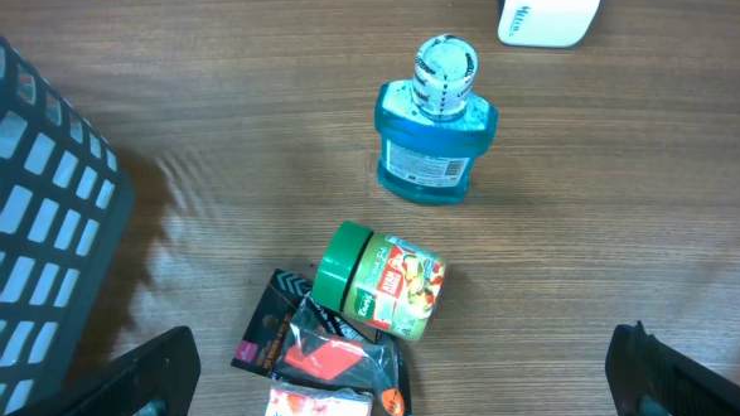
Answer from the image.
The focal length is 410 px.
Would a line sliding down from the top of the photo reach the mouthwash bottle located at (x=435, y=120) before the white barcode scanner? Answer: no
Suppose the picture is mirrored left-to-right. Is the white barcode scanner then to the left or right of the mouthwash bottle located at (x=435, y=120)? Answer: left
If this photo were flipped top to bottom, which half would the white barcode scanner appear in, right or left? Answer: right
If an ultrasonic sensor beside the lens pinged both, which echo would return last: the white barcode scanner or the mouthwash bottle located at (x=435, y=120)? Answer: the white barcode scanner
